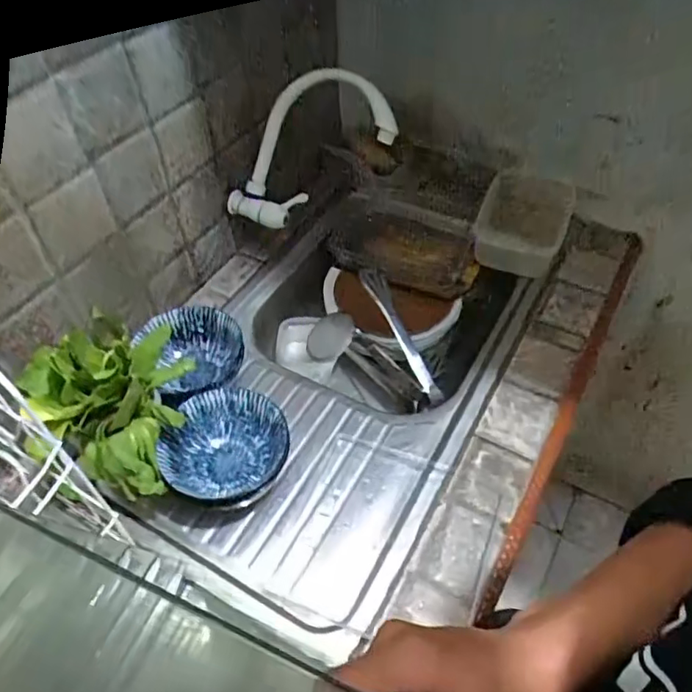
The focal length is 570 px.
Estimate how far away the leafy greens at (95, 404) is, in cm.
63.5
